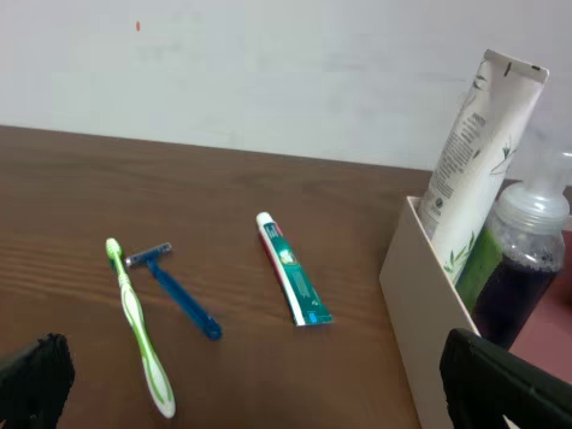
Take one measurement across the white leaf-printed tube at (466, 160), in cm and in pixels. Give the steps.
Physical size ~ 4.6 cm
Endpoints: (443, 150), (503, 177)
Size in the image = sqrt((503 - 443)**2 + (177 - 150)**2) = 66 px
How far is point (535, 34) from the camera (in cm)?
49.9
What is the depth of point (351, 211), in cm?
48.5
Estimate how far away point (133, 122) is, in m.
0.61
